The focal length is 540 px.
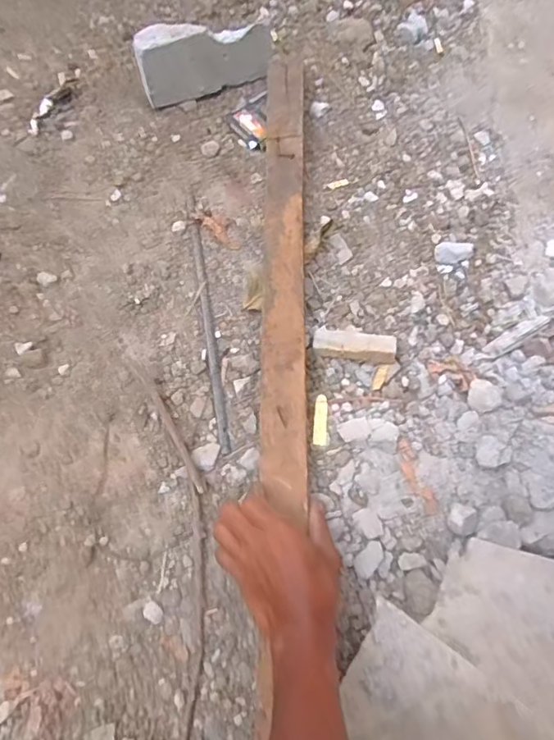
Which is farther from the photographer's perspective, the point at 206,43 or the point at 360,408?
the point at 206,43

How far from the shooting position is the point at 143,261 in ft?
2.335

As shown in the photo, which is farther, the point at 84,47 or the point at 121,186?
the point at 84,47

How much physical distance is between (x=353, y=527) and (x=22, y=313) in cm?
48.1

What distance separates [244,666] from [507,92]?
896mm

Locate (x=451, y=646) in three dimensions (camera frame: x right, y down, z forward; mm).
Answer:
(174, 275, 533)

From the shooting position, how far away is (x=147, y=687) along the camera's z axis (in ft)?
1.757

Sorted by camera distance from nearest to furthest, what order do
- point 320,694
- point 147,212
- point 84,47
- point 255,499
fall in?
1. point 320,694
2. point 255,499
3. point 147,212
4. point 84,47

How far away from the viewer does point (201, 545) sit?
574 millimetres

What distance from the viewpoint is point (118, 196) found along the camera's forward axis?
0.755 meters

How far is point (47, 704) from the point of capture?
1.724ft

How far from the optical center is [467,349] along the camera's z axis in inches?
26.62

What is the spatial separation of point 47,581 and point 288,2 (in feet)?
3.204

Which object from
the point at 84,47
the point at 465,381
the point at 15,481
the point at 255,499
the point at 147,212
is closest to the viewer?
the point at 255,499

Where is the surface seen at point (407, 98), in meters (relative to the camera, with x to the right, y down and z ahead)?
(0.213, -0.442, 0.871)

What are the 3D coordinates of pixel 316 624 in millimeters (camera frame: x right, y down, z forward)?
(34, 219, 461)

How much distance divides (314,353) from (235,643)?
336 mm

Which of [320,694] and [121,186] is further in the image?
[121,186]

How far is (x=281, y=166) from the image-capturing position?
747 mm

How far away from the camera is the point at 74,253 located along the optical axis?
71.6cm

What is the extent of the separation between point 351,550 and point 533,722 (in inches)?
9.00

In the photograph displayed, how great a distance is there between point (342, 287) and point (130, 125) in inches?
16.48

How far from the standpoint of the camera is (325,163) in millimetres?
811
